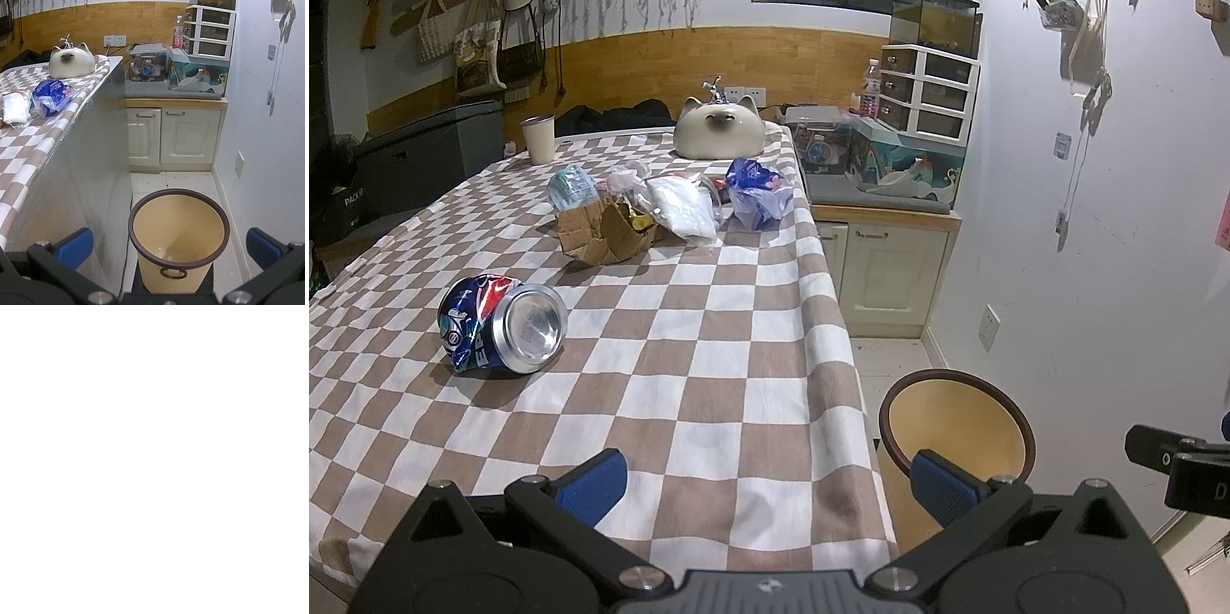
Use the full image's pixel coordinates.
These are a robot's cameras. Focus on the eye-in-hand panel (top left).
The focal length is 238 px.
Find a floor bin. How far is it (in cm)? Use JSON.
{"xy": [178, 239], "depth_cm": 75.7}
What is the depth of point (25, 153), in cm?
34.4
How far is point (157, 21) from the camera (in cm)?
148.9
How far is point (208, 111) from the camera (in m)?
1.32
